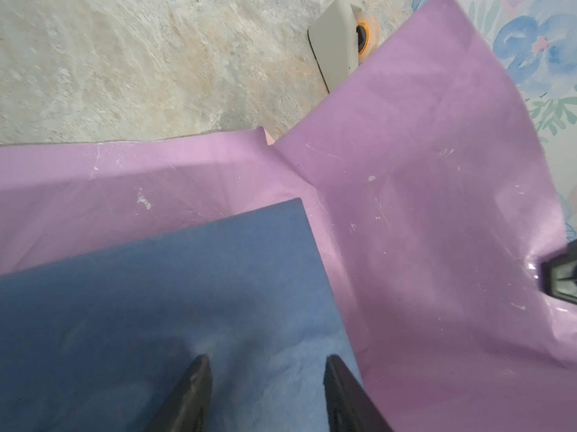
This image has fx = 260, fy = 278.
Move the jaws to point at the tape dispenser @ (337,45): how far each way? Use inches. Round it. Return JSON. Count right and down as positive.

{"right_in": 3, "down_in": -4}

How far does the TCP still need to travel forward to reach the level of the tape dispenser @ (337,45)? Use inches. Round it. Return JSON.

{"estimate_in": 11}

